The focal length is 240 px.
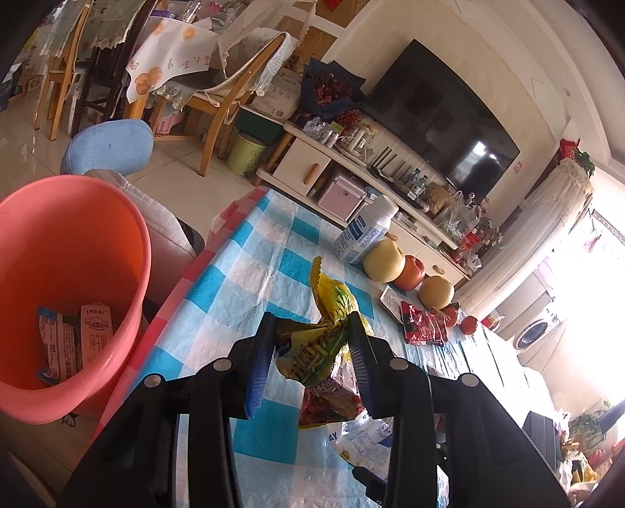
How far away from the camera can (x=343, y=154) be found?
1.359 metres

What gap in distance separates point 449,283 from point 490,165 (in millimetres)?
1643

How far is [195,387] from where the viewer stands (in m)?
0.063

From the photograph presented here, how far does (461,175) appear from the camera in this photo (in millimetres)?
1511

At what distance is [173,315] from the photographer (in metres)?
0.180

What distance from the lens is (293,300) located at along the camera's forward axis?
29.1cm

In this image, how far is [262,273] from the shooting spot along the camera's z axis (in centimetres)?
29.4

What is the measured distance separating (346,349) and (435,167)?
1797mm

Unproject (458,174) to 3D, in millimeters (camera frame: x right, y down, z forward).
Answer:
(1099, -637, 1510)

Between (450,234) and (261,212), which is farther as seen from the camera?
(450,234)

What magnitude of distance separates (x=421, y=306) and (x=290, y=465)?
43.8 centimetres

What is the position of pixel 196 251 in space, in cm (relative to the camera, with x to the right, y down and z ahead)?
(-16.0, -0.9, 30.0)

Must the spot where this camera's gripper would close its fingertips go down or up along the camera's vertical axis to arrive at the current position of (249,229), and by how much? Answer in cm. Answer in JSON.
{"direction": "up", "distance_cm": 7.7}

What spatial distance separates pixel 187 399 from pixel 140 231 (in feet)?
0.510

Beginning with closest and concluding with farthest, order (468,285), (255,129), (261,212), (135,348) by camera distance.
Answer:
(135,348) < (261,212) < (255,129) < (468,285)

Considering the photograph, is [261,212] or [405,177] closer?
[261,212]

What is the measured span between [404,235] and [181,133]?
5.727 feet

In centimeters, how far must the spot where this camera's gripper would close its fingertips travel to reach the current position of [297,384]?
11.8

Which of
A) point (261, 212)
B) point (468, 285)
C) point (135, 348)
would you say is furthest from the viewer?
point (468, 285)

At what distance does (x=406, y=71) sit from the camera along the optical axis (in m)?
1.130

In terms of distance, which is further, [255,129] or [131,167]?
[255,129]

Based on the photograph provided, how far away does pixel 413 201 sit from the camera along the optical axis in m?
1.565

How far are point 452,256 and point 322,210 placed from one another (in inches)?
42.55

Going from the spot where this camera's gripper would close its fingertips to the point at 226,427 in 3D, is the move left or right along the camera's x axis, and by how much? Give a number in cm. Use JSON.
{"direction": "left", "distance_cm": 2.5}

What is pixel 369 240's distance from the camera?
1.326ft

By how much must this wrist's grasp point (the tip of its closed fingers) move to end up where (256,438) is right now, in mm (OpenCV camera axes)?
(-46, 109, 18)

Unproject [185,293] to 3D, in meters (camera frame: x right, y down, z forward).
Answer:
(-0.125, 0.033, 0.208)
